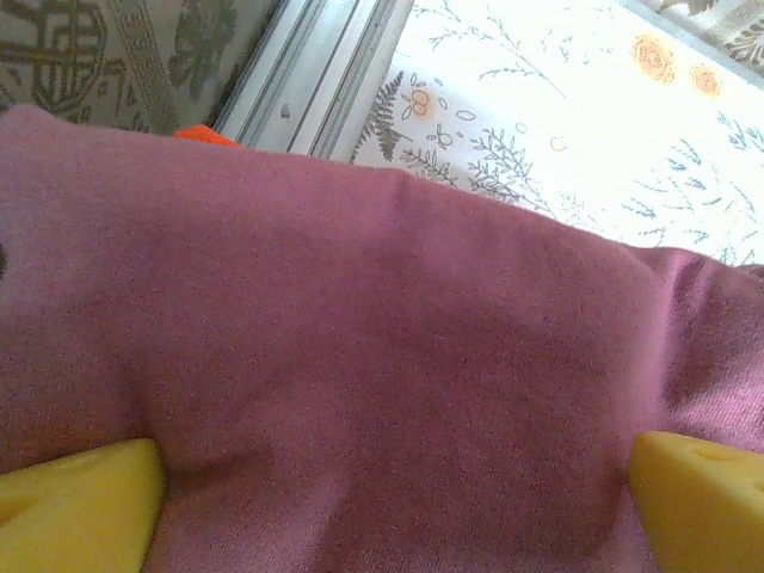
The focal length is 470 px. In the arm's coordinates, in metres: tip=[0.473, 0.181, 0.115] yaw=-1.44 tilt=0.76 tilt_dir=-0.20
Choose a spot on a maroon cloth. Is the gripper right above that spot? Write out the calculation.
Maroon cloth: at (382, 336)
Spot straight below the gripper: (395, 457)
Offset right in the image ≈ -0.004 m
Offset up in the image ≈ 0.024 m
Image right, in the arm's axes = (cos(yaw), sin(yaw)) = (cos(-1.44), sin(-1.44)) = (0.130, -0.991)
Image up, in the arm's axes = (-sin(yaw), cos(yaw)) = (0.991, 0.130)
Move = offset right × image right + offset up × image up = -0.004 × (0.130, -0.991) + 0.024 × (0.991, 0.130) = (0.023, 0.007) m
New position = tip + move = (0.473, 0.181) + (0.023, 0.007) = (0.496, 0.188) m
Length of the move = √(0.023² + 0.007²) = 0.024 m
Lined up (within 0.02 m)? 0.024 ≥ 0.02, so no
